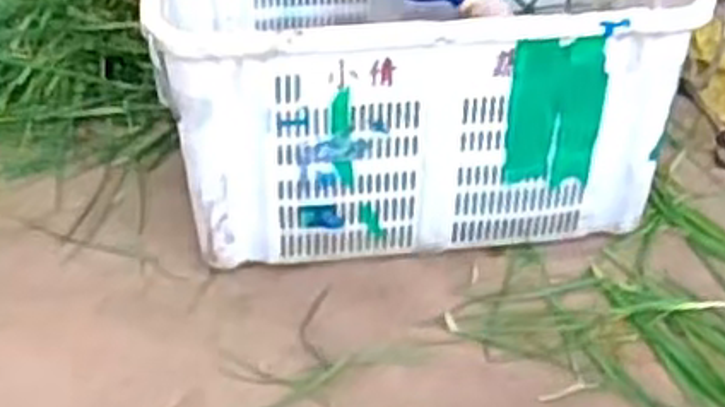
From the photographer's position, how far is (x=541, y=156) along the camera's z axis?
1497 millimetres

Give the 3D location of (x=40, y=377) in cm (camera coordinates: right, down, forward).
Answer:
(-38.7, 20.8, 140.2)

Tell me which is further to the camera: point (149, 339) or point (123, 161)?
point (123, 161)

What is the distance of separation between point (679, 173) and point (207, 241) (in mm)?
750

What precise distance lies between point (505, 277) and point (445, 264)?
85mm

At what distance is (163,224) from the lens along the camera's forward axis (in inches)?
65.04

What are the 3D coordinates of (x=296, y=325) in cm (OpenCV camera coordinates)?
(-8.3, 15.6, 147.4)

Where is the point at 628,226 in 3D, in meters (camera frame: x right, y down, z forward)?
(0.382, 0.033, 1.643)

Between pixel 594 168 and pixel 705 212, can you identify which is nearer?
pixel 594 168

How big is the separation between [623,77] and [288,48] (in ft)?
1.422

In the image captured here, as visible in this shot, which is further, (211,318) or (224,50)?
(211,318)

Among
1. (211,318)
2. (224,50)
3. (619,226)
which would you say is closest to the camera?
(224,50)

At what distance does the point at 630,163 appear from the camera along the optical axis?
1.568 metres

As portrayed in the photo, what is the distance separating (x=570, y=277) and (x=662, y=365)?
19.8 centimetres

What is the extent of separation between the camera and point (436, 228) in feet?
5.078

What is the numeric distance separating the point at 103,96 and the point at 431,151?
67.5 cm

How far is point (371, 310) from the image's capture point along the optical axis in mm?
1499

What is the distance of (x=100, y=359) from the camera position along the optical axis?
56.08 inches

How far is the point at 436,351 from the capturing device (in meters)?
1.434

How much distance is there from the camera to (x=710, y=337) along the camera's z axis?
1.478m

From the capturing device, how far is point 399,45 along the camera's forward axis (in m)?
1.371

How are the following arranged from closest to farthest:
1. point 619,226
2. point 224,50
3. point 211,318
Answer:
point 224,50, point 211,318, point 619,226

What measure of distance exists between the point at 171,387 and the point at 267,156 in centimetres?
29.9
